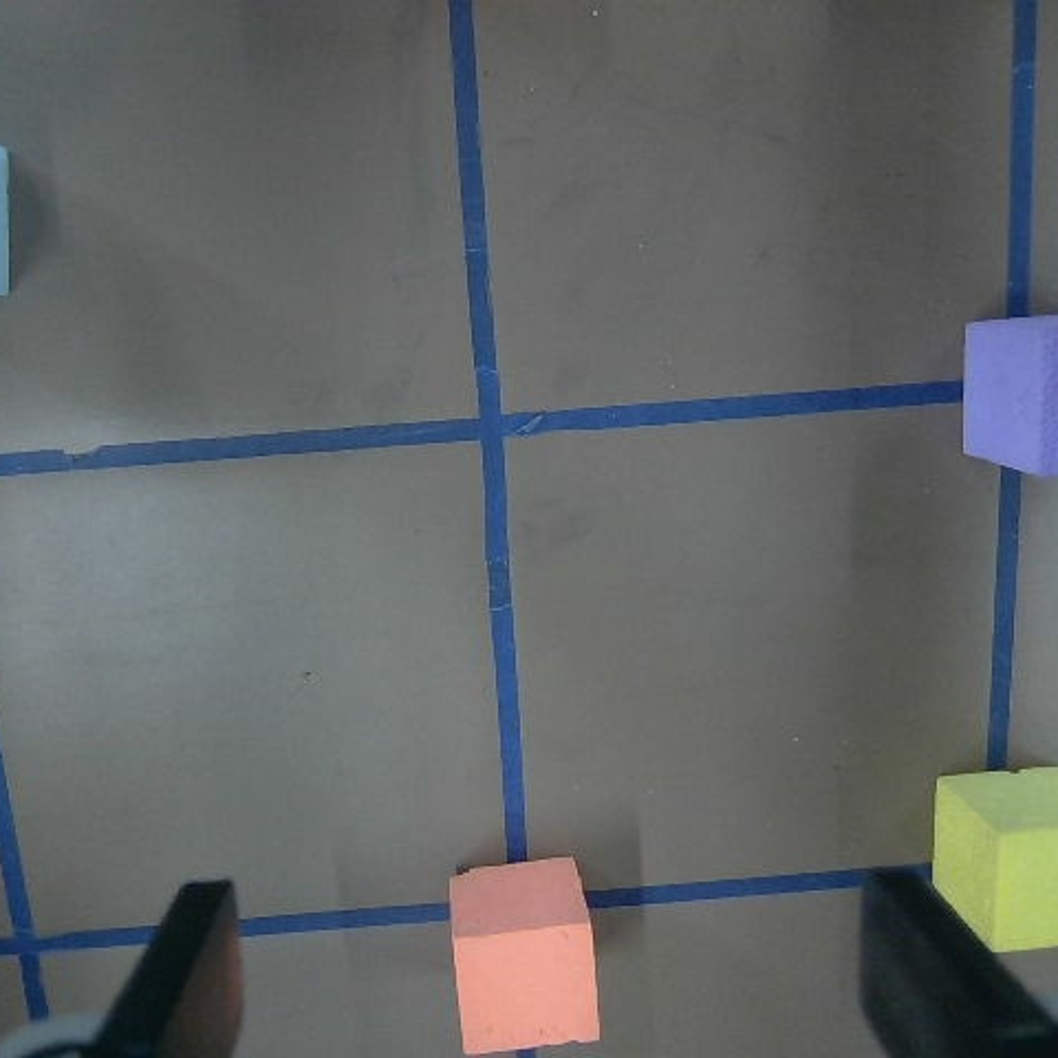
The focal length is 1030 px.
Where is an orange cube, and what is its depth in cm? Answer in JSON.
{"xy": [523, 942], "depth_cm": 44.3}
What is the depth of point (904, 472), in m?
0.464
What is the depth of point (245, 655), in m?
0.475
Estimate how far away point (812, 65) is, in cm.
42.7
